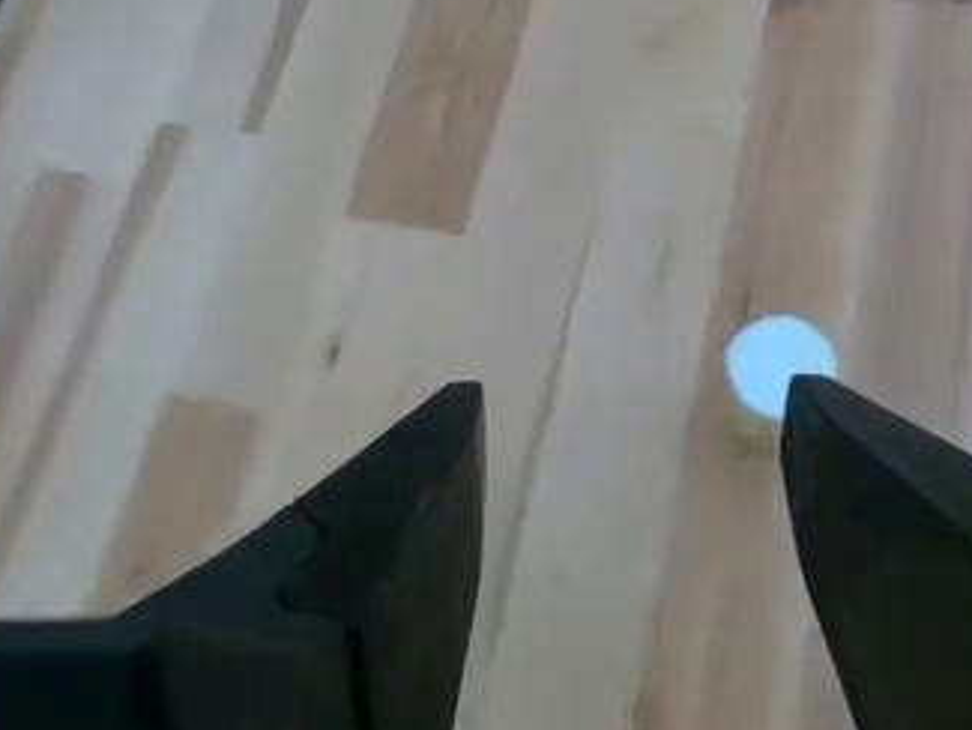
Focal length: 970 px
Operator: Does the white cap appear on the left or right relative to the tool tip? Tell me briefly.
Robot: Right, that's it.
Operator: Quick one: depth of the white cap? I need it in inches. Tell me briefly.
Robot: 9.5 in, roughly.
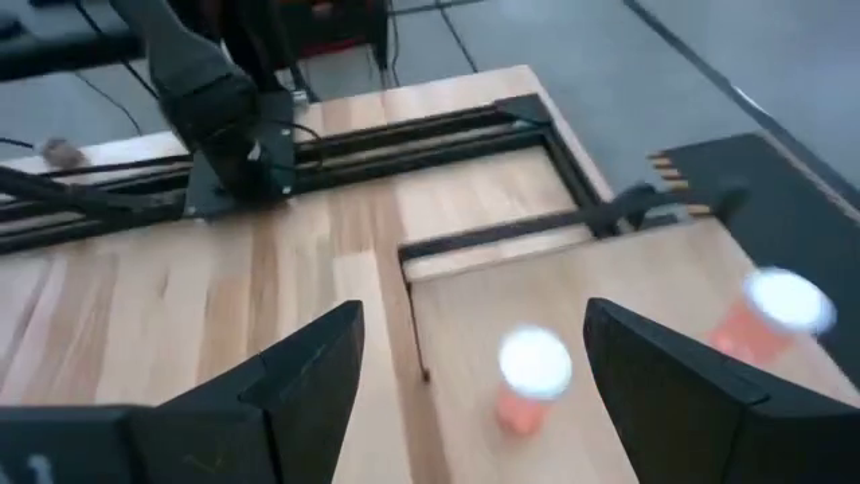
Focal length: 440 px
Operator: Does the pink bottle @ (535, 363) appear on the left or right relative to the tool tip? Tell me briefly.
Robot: Right, that's it.
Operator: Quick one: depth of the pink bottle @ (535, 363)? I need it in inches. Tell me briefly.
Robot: 6.4 in, roughly.
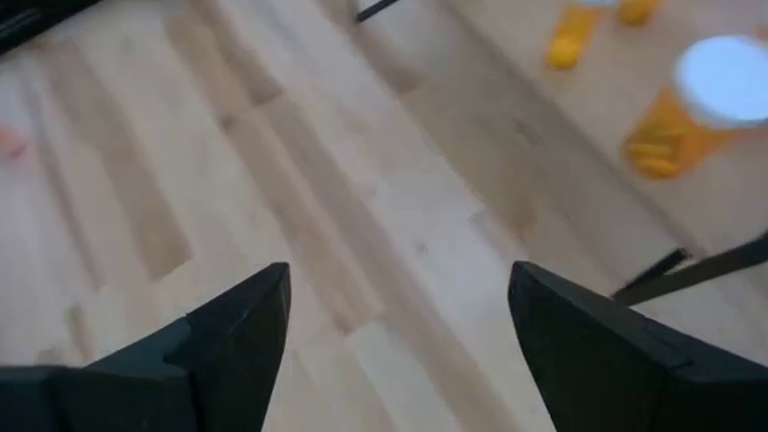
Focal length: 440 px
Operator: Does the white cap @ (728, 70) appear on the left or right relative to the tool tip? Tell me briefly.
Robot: Right, that's it.
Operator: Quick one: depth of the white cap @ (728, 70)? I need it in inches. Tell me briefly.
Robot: 7.6 in, roughly.
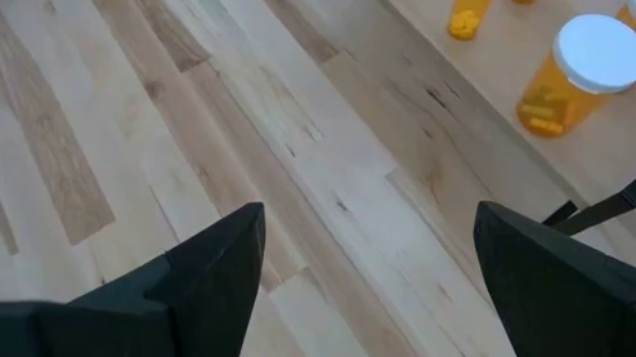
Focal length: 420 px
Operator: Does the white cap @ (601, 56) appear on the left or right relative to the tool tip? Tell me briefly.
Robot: Right, that's it.
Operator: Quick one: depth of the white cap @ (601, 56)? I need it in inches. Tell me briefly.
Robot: 8.3 in, roughly.
